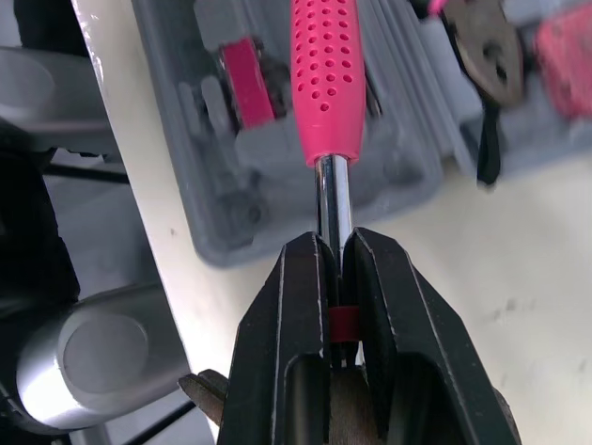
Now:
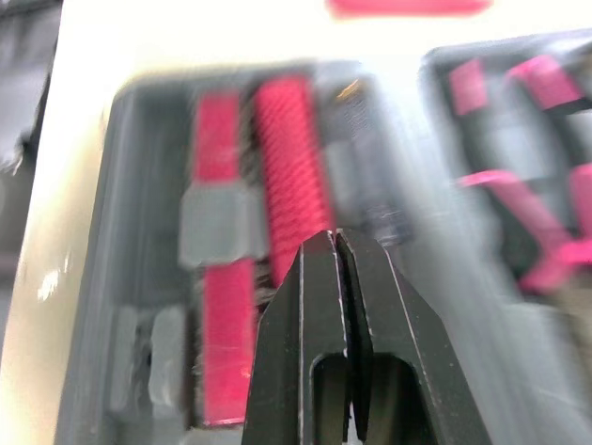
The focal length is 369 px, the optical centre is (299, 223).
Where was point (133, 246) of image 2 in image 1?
[173, 47]
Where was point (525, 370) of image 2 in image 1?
[423, 58]
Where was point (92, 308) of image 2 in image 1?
[162, 88]
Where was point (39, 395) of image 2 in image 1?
[149, 147]
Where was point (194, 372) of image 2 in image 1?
[233, 108]
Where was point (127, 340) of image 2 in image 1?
[189, 100]
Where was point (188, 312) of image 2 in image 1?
[220, 81]
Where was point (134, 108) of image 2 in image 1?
out of view
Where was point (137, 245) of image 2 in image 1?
[175, 46]
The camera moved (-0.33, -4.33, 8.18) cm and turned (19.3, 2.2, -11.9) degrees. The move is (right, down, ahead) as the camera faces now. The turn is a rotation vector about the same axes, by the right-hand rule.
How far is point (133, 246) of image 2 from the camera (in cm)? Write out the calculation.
In image 1: (173, 47)
Lens distortion: small
Corrected for the turn = (173, 47) rotated by (-19.3, -2.2, 11.9) degrees = (194, 160)
Shift in y = 160 − 246 = -86 px
Pixels from centre = 160 − 223 = -63 px
Depth = (focal length × move down − pixels from centre × move ahead) / shift = (369 × (-4.33) − (-63) × 8.18) / (-86) = (-1597.77 − (-515.34)) / (-86) = -1082.43 / (-86) = 12.6 cm
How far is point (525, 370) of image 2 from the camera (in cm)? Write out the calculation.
In image 1: (423, 58)
Lens distortion: small
Corrected for the turn = (423, 58) rotated by (-19.3, -2.2, 11.9) degrees = (415, 217)
Shift in y = 217 − 370 = -153 px
Pixels from centre = 217 − 223 = -6 px
Depth = (focal length × move down − pixels from centre × move ahead) / shift = (369 × (-4.33) − (-6) × 8.18) / (-153) = (-1597.77 − (-49.08)) / (-153) = -1548.69 / (-153) = 10.1 cm
